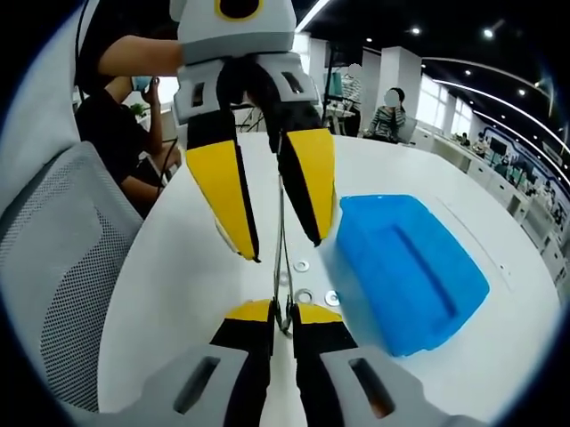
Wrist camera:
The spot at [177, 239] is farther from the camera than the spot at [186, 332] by 0.082 m.
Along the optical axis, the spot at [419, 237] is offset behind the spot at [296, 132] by 0.126 m.
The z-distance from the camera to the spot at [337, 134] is 2.134 m.
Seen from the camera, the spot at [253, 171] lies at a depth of 0.353 m.
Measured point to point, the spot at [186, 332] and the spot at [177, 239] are 0.117 m apart.
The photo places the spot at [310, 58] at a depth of 3.090 m.
